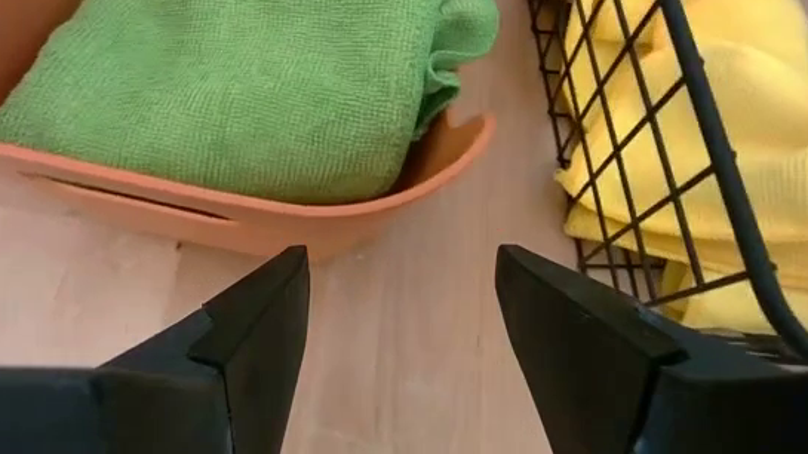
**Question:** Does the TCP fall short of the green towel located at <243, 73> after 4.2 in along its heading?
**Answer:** no

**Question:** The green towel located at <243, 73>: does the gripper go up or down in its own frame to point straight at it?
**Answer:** up

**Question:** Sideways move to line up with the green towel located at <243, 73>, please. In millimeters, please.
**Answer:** 51 mm left

